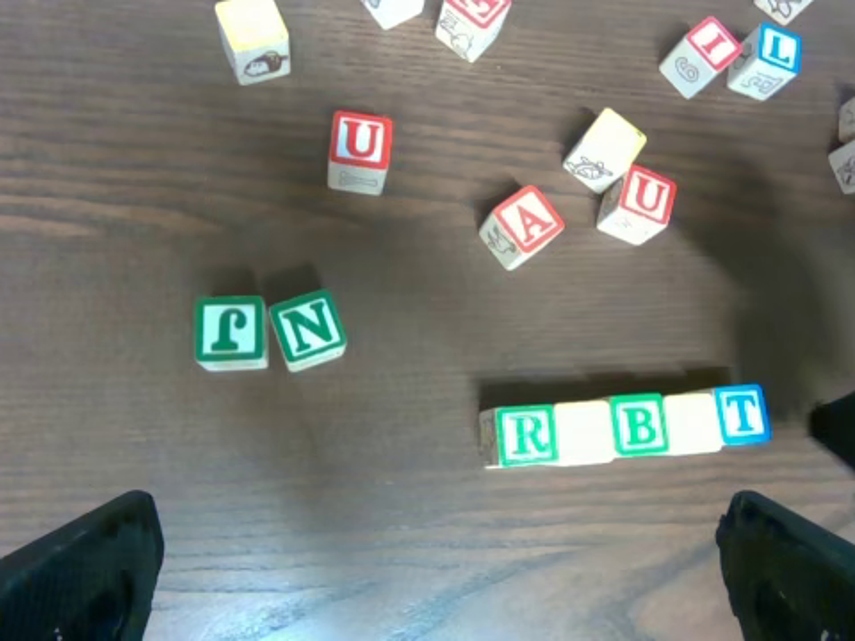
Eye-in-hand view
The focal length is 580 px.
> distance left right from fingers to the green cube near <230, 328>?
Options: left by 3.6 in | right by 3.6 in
left by 3.6 in
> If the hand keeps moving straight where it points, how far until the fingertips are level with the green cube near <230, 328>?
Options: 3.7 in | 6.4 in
6.4 in
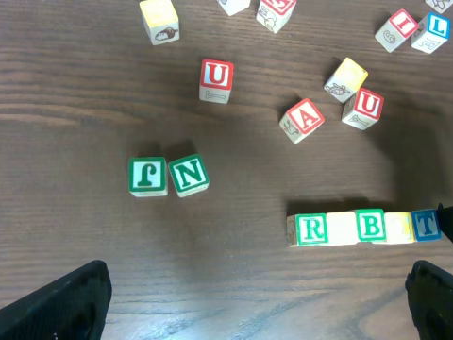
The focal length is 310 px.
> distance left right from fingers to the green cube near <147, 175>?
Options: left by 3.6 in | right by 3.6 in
left by 3.6 in
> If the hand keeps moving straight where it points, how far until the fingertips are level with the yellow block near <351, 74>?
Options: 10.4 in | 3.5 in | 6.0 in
10.4 in
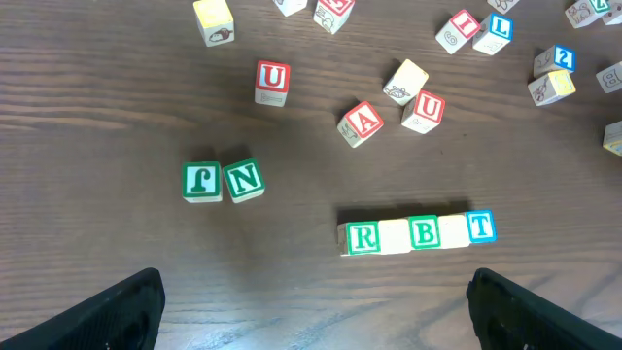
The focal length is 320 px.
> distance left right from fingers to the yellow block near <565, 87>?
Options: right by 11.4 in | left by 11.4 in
right by 11.4 in
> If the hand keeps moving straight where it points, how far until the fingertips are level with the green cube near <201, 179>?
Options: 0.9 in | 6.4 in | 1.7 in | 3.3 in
6.4 in
